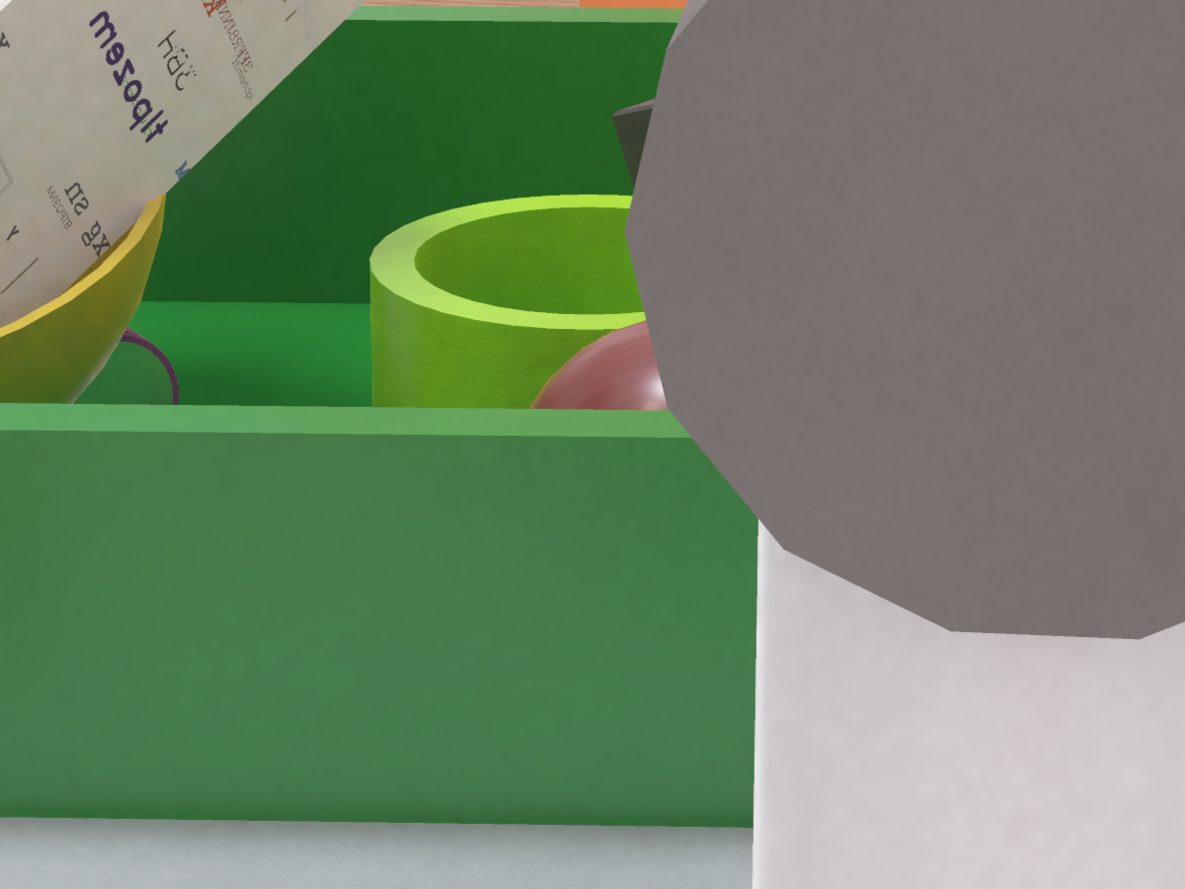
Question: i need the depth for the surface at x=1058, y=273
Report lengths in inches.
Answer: about 17.0 inches

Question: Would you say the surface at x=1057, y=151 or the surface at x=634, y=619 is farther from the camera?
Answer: the surface at x=634, y=619

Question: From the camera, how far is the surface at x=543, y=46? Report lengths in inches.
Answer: about 38.6 inches

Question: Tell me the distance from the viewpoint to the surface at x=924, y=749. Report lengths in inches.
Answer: about 18.6 inches

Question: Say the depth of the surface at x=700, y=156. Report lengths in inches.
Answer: about 17.1 inches

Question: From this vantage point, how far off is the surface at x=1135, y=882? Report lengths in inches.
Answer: about 18.7 inches

